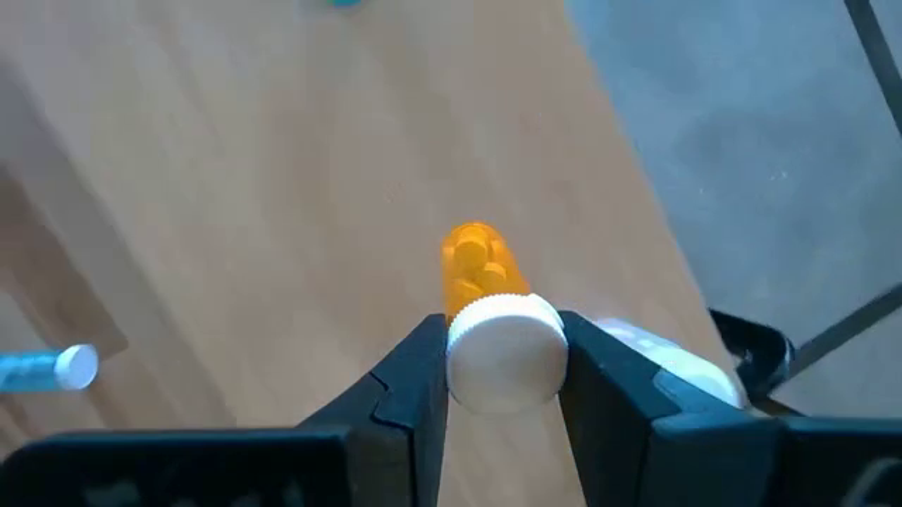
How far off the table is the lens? Roughly 18.4 cm.
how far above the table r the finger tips Roughly 7.9 cm.
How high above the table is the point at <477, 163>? Roughly 0.0 cm.
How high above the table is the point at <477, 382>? Roughly 9.6 cm.
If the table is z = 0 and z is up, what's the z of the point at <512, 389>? Roughly 9.6 cm.
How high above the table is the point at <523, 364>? Roughly 9.8 cm.
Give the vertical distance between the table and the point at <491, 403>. Roughly 9.5 cm.
